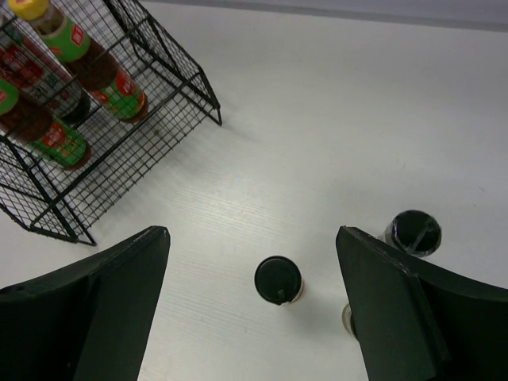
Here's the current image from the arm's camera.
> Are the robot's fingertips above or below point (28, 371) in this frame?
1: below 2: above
2
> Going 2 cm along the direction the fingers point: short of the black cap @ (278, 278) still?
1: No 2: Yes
2
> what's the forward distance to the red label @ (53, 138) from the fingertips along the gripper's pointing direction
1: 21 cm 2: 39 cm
1
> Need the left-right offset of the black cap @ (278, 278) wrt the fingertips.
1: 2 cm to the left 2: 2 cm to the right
2
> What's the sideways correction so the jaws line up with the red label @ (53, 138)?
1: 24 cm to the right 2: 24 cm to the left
2
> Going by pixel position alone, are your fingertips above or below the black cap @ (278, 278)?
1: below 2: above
2
